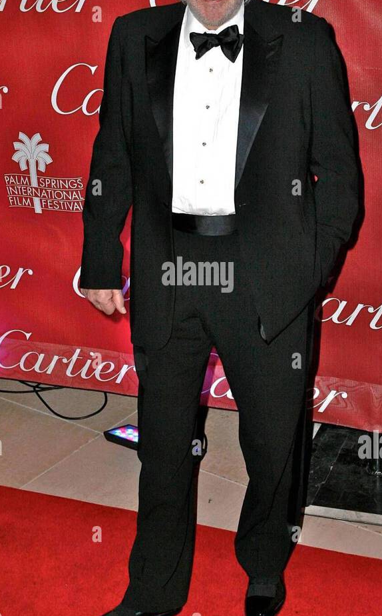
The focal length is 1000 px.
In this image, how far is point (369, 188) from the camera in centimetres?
306

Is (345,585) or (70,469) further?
(70,469)

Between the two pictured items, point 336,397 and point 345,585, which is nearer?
point 345,585

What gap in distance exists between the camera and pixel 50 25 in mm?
3296

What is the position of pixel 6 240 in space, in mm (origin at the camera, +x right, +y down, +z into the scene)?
(-673, -246, 3645)

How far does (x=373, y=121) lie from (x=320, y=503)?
46.6 inches

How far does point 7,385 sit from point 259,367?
1927 millimetres

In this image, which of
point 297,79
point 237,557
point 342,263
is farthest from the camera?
point 342,263

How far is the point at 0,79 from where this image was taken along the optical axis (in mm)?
3435

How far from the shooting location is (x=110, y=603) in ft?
8.81

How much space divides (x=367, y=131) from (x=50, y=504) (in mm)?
1515

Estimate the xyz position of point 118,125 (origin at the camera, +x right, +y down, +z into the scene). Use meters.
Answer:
(-0.16, -0.42, 2.28)

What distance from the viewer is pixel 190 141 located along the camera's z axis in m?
2.16

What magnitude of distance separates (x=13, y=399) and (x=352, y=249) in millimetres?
1513

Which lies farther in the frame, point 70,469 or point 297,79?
point 70,469

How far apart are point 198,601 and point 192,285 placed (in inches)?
37.2

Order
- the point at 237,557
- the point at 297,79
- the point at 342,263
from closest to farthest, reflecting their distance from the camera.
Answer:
the point at 297,79 < the point at 237,557 < the point at 342,263

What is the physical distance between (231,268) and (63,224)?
4.69ft

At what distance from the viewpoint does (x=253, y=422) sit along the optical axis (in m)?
2.37

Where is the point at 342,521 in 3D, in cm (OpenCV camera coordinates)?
(46, 65, 302)

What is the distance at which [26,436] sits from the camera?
3599 mm

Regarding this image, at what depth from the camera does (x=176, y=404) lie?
92.7 inches

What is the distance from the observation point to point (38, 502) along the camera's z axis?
125 inches
